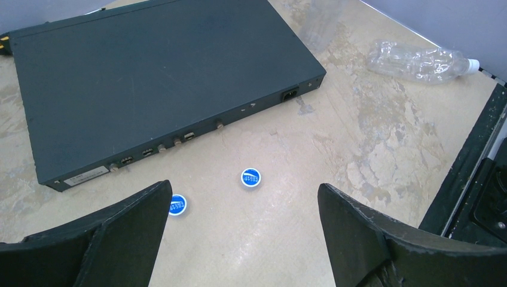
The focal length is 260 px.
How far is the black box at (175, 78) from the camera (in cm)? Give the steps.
Actual span ≈ 44.2 cm
Endpoints: (25, 113), (307, 48)
Apparent span = √((307 - 25)² + (113 - 48)²) = 289 px
Distance from the camera = focal length × actual span / apparent span = 260 × 44.2 / 289 = 39.8 cm
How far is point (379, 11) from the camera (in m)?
0.604
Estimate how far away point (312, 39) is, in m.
0.536
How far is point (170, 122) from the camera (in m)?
0.368
